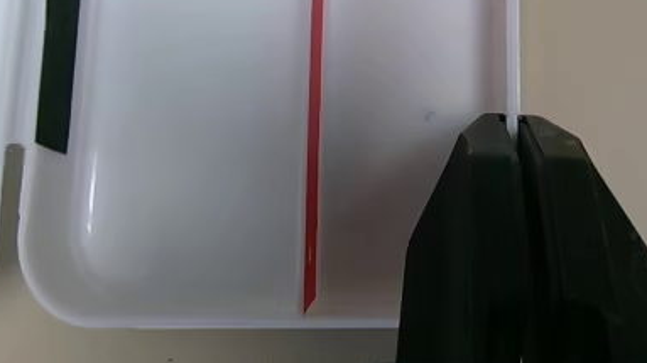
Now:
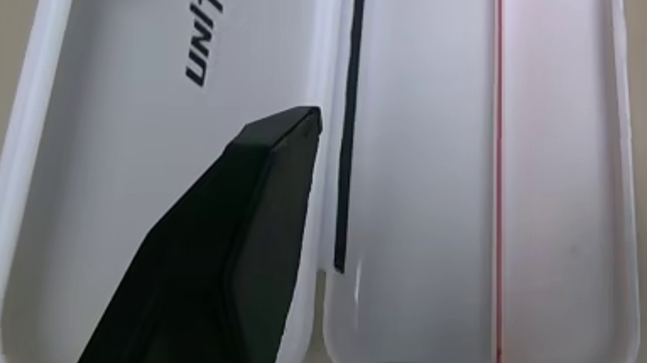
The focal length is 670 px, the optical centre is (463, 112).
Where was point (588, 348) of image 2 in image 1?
out of view
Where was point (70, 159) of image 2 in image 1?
out of view
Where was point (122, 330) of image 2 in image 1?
on the gripper
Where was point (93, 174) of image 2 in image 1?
out of view
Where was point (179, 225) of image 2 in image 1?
on the gripper
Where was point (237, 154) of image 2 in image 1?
on the gripper
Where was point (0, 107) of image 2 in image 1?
out of view
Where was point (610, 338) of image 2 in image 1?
out of view
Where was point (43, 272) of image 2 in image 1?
out of view
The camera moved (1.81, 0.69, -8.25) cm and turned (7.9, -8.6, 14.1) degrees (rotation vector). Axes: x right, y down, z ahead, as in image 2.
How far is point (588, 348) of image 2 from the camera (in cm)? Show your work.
Same point in image 1: out of view, so can't triangulate
Depth by eye ≈ 18.2 cm
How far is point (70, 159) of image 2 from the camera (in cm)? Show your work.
Same point in image 1: out of view, so can't triangulate
Depth by eye ≈ 13.7 cm
